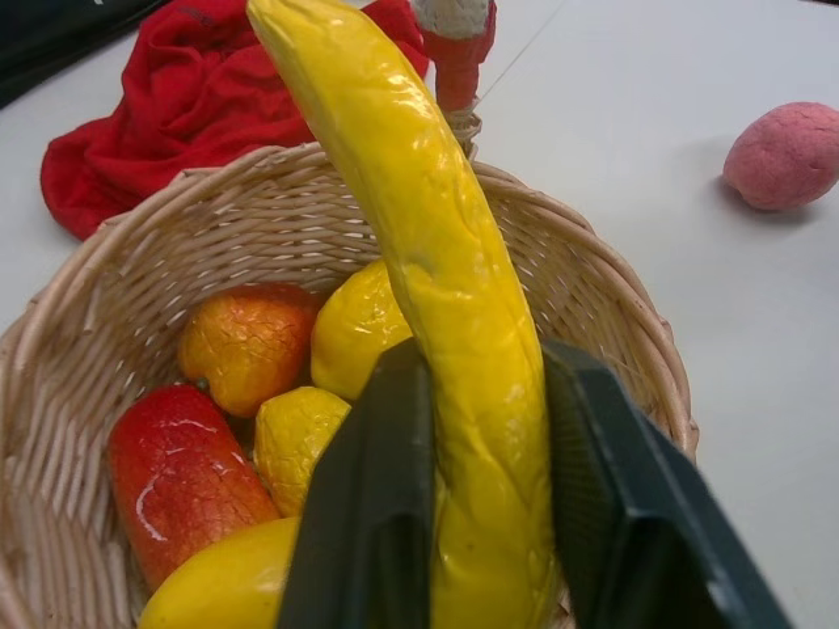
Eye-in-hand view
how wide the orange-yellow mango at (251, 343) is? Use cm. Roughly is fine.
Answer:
A grasp on the orange-yellow mango at (251, 343) requires a jaw opening of about 5 cm.
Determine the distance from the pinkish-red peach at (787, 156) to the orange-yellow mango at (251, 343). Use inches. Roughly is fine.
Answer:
The straight-line distance between the pinkish-red peach at (787, 156) and the orange-yellow mango at (251, 343) is 12 in.
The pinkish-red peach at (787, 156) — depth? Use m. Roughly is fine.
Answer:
Relative to the camera, the pinkish-red peach at (787, 156) sits at a depth of 0.28 m.
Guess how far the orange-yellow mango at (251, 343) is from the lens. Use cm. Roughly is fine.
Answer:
Measured from the camera, the orange-yellow mango at (251, 343) is 21 cm away.
